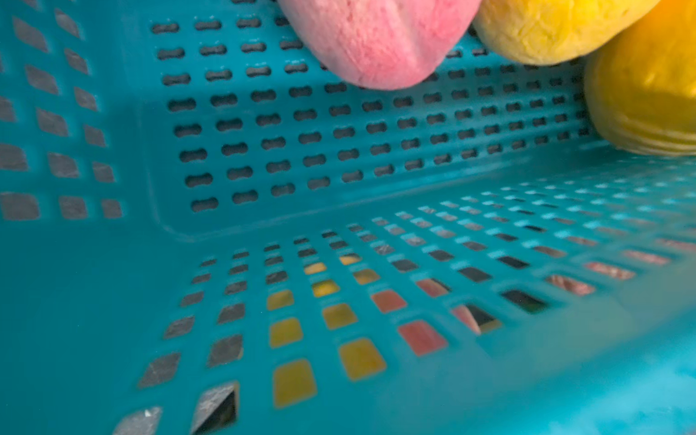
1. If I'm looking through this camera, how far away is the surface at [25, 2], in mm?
86
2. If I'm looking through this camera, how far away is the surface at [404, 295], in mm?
61
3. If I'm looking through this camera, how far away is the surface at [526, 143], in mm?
156
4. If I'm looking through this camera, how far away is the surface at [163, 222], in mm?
115
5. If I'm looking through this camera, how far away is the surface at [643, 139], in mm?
134
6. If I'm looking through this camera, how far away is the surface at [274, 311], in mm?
64
